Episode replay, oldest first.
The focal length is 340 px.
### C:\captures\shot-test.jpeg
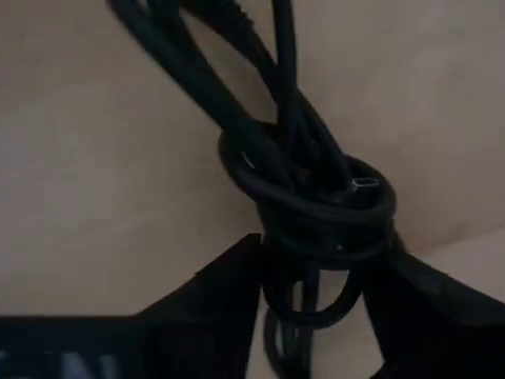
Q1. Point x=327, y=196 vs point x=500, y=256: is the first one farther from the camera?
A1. no

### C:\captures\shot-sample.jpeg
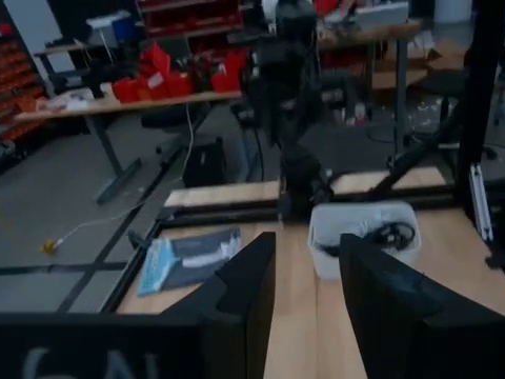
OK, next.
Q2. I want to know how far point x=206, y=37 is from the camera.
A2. 476.5 cm

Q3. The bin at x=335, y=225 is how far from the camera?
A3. 67.5 cm

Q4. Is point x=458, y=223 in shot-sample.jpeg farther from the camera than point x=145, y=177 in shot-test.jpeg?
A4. yes

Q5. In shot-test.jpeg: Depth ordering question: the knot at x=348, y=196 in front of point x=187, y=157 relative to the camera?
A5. yes

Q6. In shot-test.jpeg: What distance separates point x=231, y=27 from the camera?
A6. 8.7 cm

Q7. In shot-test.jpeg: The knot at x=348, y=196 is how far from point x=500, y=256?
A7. 8.6 cm

